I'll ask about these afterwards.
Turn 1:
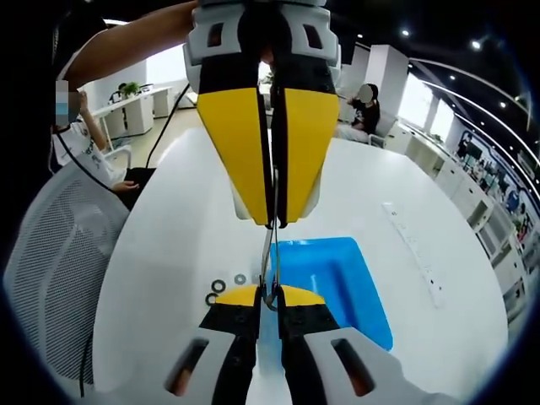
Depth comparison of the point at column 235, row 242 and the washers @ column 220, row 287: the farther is the point at column 235, row 242.
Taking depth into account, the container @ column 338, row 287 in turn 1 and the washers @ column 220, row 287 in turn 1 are 16.2 centimetres apart.
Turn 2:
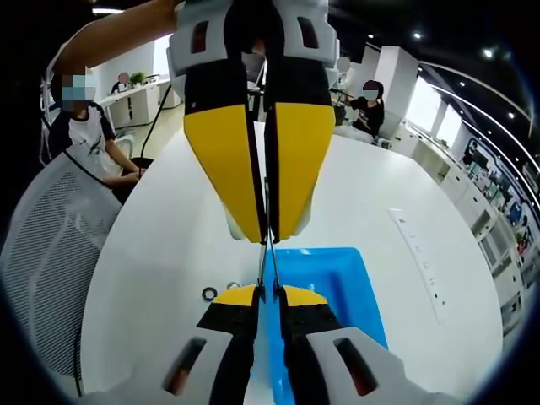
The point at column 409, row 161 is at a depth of 72.9 centimetres.
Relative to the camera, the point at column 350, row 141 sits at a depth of 67.6 centimetres.
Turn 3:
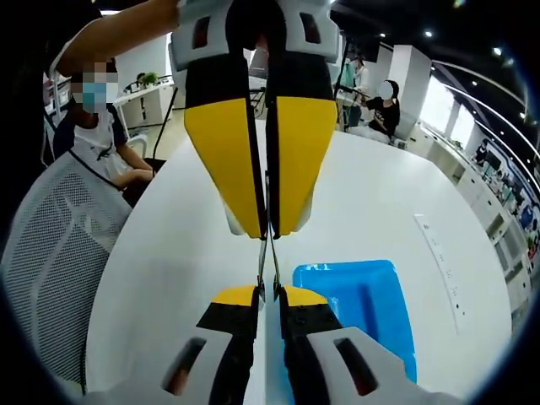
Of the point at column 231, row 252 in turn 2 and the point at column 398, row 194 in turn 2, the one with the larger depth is the point at column 398, row 194 in turn 2.
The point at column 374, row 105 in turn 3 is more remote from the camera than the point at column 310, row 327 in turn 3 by 146.3 centimetres.
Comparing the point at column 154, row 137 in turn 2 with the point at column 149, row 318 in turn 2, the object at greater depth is the point at column 154, row 137 in turn 2.
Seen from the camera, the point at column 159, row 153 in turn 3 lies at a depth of 179.4 centimetres.
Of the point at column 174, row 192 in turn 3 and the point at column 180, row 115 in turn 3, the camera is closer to the point at column 174, row 192 in turn 3.
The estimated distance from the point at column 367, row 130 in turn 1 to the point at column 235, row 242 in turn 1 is 213.2 centimetres.
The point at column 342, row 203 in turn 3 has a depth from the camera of 31.6 centimetres.
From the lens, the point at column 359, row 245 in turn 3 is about 24.7 centimetres away.
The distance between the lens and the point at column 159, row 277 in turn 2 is 18.3 centimetres.
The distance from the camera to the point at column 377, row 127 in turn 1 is 178.7 centimetres.
